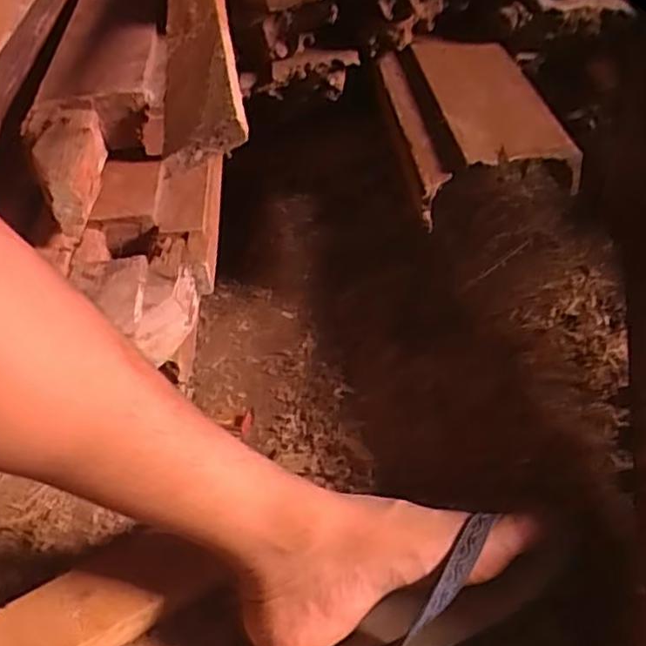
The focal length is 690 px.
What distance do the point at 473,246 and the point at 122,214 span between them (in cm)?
44.4

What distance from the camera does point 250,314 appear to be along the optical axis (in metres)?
0.76

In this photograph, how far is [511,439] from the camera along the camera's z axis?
602mm

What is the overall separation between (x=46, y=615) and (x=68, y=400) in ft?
0.72

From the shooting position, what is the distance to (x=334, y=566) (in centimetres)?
43.3

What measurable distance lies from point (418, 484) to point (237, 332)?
0.27 metres

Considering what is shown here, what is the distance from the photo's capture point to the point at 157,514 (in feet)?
1.29

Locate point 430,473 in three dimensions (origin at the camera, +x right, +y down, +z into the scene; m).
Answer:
(0.090, 0.126, 0.579)

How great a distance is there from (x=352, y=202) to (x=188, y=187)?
0.32 meters

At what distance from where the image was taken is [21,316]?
1.048ft

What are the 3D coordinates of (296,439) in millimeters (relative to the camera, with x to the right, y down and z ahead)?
(-24, 104, 619)

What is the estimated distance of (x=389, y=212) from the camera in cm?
87.5

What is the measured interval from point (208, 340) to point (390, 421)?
0.22 m

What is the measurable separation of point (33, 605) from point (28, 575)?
0.06 meters

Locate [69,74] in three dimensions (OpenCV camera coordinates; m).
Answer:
(-0.249, -0.244, 0.683)

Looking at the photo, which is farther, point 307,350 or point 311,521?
point 307,350

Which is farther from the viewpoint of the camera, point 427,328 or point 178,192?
point 427,328

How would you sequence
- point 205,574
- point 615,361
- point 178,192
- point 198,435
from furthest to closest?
point 615,361 > point 178,192 > point 205,574 > point 198,435

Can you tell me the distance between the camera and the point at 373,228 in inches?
33.47

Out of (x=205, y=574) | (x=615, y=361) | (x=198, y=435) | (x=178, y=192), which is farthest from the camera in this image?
(x=615, y=361)

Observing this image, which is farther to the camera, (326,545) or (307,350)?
(307,350)

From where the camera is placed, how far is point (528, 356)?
0.68 m

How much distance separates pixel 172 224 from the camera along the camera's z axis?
20.86 inches
